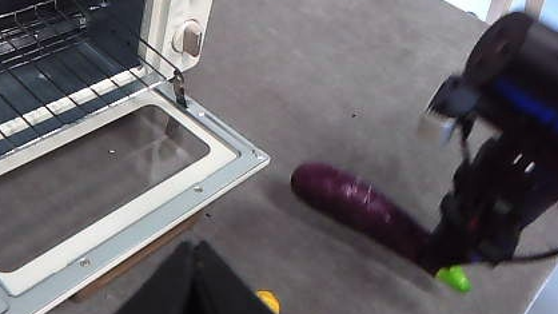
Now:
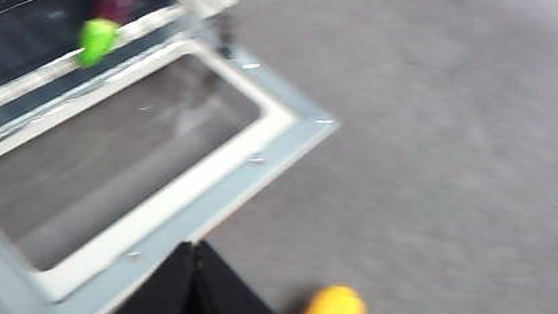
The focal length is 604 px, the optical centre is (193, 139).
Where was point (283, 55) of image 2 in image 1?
[238, 108]
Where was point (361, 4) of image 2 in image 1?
[311, 67]
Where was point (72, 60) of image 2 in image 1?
[51, 109]
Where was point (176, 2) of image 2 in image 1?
[143, 63]
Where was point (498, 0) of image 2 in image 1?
[439, 63]
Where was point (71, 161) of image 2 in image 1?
[46, 191]
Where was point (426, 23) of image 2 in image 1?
[370, 82]
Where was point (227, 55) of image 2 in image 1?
[184, 105]
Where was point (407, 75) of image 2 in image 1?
[348, 125]
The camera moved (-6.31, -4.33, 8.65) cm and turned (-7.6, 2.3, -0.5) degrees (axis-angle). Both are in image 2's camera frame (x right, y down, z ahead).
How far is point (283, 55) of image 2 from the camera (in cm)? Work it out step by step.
Same point in image 1: (238, 108)
Lens distortion: small
Without the rotation = (238, 108) rotated by (7.6, -2.3, 0.5) degrees = (215, 27)
Shift in x = 215 - 283 = -68 px
Pixels from centre = 215 - 193 = 22 px
Depth = (focal length * move right - pixels from centre * move ahead) / shift = (604 * (-6.31) - 22 * 8.65) / (-68) = (-3811.24 - 190.3) / (-68) = -4001.54 / (-68) = 58.8 cm
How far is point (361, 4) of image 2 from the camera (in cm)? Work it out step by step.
Same point in image 1: (311, 67)
Lens distortion: small
Without the rotation = (311, 67) rotated by (7.6, -2.3, 0.5) degrees = (290, -14)
Shift in x = 290 - 361 = -71 px
Pixels from centre = 290 - 193 = 97 px
Depth = (focal length * move right - pixels from centre * move ahead) / shift = (604 * (-6.31) - 97 * 8.65) / (-71) = (-3811.24 - 839.05) / (-71) = -4650.29 / (-71) = 65.5 cm
